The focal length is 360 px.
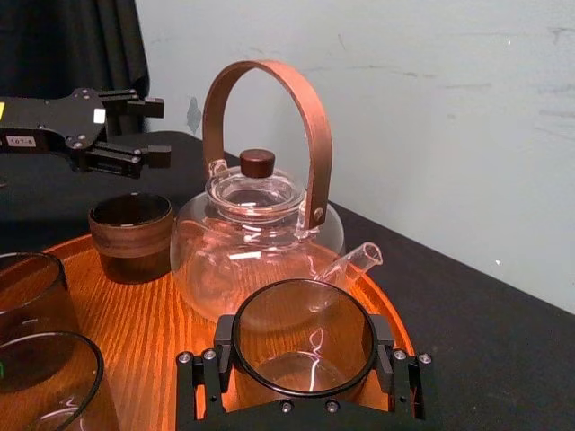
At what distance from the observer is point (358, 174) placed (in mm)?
466

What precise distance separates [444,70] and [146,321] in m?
0.36

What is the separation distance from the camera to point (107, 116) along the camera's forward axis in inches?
13.46

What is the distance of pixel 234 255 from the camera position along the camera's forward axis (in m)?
0.25

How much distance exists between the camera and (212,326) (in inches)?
10.72

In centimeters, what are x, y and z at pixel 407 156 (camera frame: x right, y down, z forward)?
(13.5, -7.4, 40.5)

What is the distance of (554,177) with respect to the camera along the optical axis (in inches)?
11.89

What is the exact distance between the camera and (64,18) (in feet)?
2.69

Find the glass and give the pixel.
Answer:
[305, 310]

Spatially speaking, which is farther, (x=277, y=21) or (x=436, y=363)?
(x=277, y=21)

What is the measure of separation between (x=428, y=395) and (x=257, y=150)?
0.658 ft

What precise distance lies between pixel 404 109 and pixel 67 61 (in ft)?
2.83

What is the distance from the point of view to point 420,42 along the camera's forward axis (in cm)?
36.0

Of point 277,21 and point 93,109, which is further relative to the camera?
point 277,21

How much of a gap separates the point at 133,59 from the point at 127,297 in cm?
78.4

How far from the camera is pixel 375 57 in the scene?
40.4cm

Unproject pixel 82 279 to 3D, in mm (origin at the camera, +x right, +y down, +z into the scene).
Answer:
(-187, 53, 317)

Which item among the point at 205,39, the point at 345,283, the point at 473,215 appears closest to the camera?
the point at 345,283
